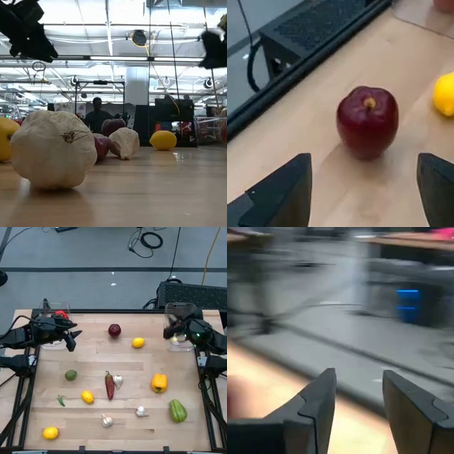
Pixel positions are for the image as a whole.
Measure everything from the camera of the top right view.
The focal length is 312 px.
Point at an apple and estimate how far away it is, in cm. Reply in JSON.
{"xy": [367, 121], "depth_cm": 32.2}
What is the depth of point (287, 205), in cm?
7.4
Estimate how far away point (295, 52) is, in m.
0.95
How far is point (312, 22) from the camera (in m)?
1.06
